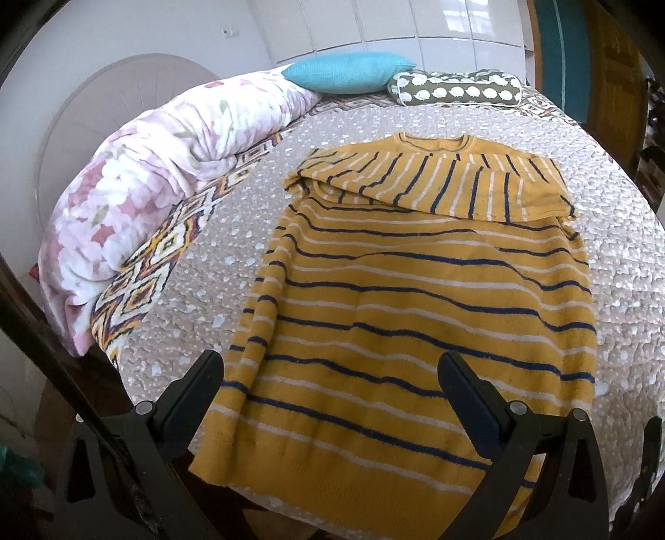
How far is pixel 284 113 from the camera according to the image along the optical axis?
2.149 feet

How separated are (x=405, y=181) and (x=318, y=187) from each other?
0.390 feet

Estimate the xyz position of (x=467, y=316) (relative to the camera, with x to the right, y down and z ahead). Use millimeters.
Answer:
(113, 31, 188)

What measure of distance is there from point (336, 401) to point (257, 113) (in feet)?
2.302

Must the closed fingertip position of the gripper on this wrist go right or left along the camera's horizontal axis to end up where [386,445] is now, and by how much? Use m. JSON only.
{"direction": "right", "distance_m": 0.037}

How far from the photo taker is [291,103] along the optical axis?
659 millimetres

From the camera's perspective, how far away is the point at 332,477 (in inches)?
5.36

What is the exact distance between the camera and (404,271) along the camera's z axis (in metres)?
0.230

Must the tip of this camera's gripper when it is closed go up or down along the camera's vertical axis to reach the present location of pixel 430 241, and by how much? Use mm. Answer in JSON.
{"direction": "up", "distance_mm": 72}

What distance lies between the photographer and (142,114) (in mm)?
390

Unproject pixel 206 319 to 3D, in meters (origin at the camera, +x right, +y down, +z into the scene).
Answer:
(-0.145, 0.047, 0.272)

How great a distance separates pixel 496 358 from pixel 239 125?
69.6 centimetres

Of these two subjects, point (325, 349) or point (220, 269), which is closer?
point (325, 349)

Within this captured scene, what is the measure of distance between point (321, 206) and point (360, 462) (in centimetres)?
29.6

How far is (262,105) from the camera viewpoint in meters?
0.573

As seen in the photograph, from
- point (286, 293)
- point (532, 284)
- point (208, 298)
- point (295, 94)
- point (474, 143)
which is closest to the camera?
point (532, 284)

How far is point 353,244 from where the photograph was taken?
0.907ft

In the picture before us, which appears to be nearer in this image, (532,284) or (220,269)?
(532,284)

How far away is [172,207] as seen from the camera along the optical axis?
54.7 centimetres

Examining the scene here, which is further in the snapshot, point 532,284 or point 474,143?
point 474,143

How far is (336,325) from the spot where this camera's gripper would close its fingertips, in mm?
87

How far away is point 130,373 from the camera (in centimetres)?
23.4

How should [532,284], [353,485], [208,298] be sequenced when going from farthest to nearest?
[208,298] → [532,284] → [353,485]

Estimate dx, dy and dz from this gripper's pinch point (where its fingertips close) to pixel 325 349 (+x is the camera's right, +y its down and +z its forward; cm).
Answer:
(-0.4, 2.2, 7.1)

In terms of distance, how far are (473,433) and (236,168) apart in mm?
695

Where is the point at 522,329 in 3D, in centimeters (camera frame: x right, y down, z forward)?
(14.9, 3.9, 15.6)

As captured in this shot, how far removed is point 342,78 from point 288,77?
0.567 ft
